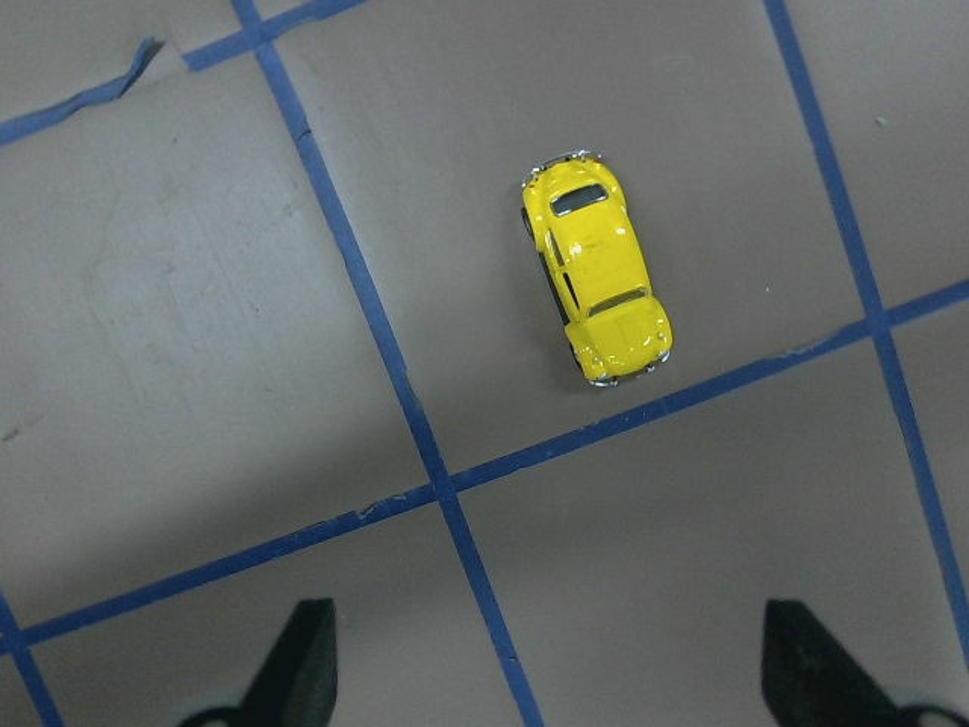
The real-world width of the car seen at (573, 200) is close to 1.8 inches.
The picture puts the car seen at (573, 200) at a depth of 12.7 inches.
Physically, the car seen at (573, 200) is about 4.4 inches in length.
